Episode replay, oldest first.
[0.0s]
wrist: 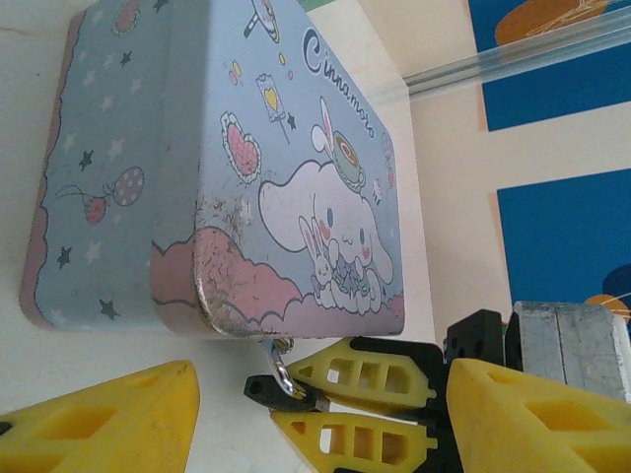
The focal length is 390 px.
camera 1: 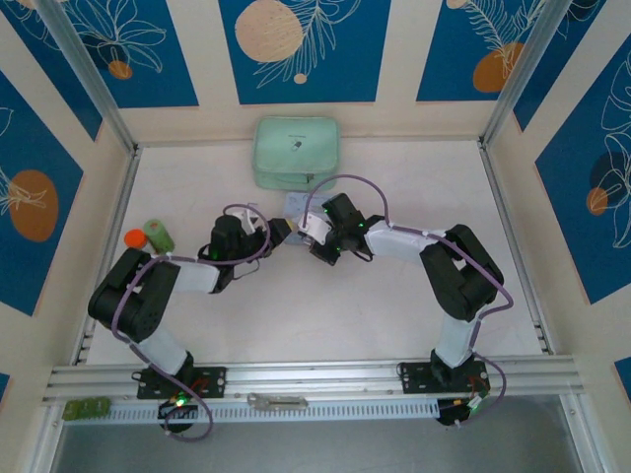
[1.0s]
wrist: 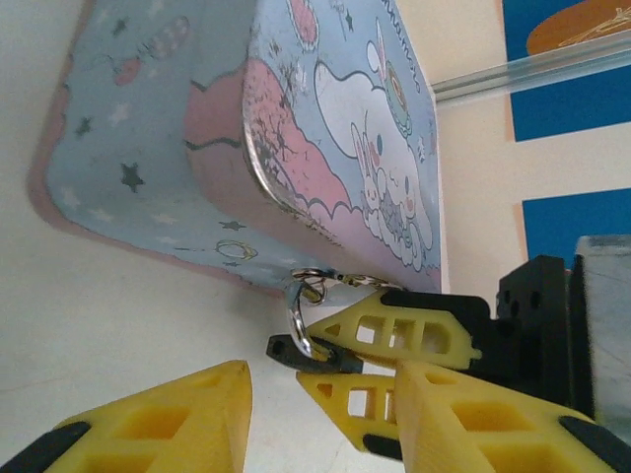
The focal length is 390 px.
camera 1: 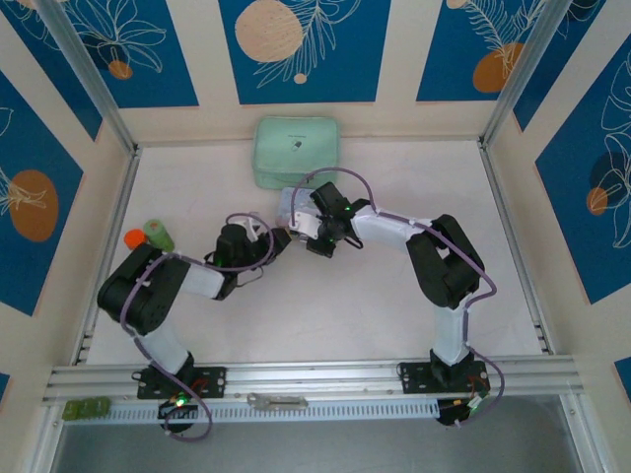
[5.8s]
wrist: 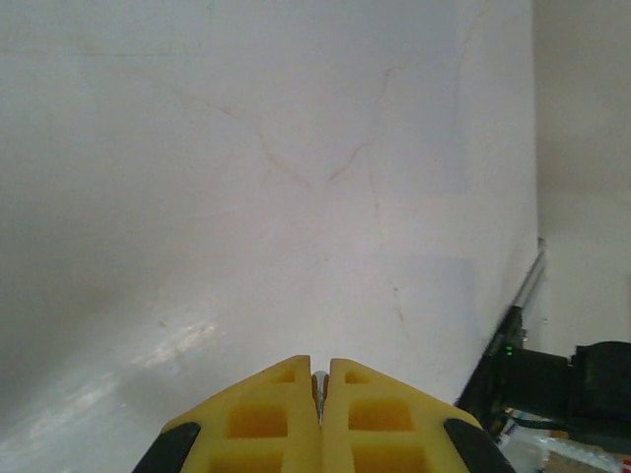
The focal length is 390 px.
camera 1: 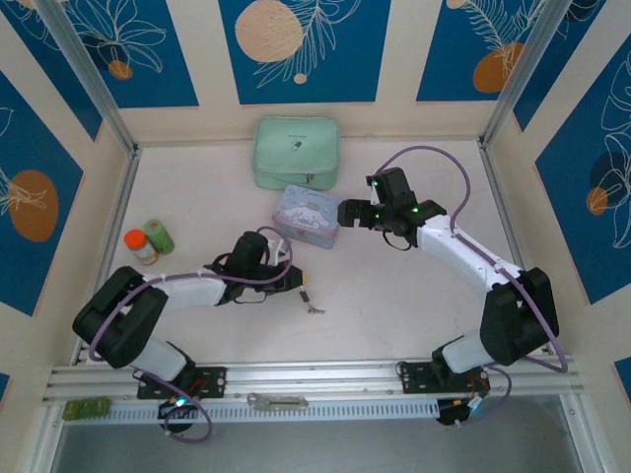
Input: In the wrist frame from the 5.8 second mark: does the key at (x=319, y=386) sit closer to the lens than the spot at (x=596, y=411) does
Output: Yes.
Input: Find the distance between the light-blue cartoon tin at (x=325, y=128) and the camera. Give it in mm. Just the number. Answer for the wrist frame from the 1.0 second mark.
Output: 98
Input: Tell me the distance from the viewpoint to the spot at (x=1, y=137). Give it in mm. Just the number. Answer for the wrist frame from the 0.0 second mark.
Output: 120
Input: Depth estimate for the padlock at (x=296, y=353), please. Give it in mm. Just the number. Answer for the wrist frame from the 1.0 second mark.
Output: 145
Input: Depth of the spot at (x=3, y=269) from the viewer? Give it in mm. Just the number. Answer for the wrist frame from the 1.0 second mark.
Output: 96
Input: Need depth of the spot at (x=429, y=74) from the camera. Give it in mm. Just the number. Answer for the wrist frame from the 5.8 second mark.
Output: 262
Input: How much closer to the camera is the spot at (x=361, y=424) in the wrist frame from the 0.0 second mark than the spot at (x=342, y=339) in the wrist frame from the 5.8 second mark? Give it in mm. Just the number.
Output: 46
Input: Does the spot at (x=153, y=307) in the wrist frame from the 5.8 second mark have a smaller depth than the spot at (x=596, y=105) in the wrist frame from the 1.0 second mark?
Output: Yes.
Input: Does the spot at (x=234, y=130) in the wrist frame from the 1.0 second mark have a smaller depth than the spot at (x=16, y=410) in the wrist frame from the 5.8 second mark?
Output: Yes.
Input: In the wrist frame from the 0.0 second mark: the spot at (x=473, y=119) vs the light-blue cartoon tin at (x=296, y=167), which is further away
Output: spot at (x=473, y=119)
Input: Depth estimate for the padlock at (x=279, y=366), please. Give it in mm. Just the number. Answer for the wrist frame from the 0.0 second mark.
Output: 144
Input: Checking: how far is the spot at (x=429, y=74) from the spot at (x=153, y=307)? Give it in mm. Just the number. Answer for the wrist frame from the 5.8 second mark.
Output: 233
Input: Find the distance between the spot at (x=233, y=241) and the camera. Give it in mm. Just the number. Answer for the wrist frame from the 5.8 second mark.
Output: 139
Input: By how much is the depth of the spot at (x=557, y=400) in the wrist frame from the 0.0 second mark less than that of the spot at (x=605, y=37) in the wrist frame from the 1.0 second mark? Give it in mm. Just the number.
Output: 563
